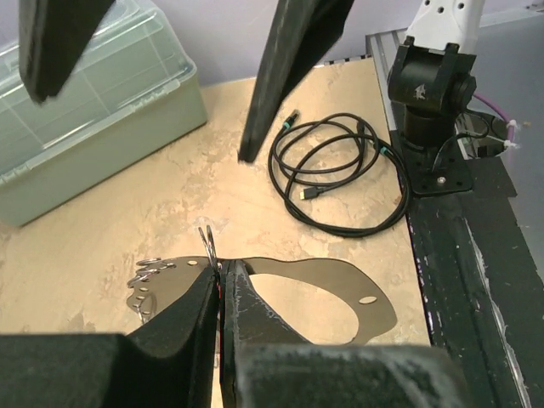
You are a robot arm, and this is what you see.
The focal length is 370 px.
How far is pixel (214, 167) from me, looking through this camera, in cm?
About 59.8 cm

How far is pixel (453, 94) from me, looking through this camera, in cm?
About 41.4 cm

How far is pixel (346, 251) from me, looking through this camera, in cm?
About 45.8 cm

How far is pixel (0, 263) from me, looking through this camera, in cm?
About 57.1 cm

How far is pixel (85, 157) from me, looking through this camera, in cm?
About 57.6 cm

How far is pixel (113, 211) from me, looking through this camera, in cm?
About 58.7 cm

